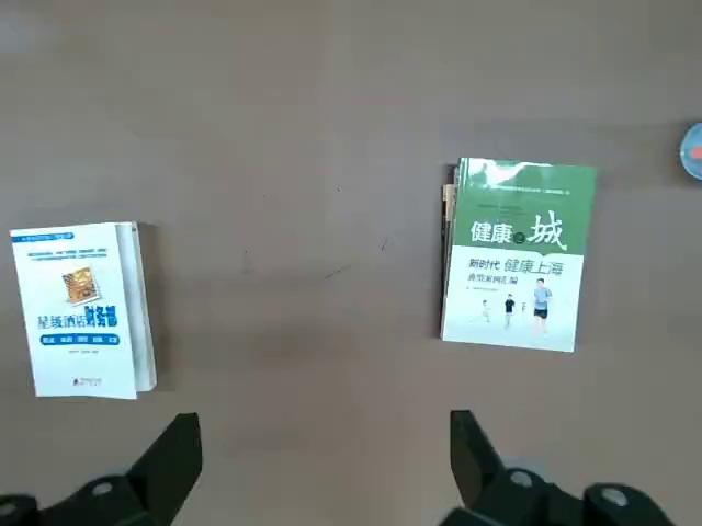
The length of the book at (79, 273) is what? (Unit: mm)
231 millimetres

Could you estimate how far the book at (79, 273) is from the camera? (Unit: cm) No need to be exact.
56 centimetres

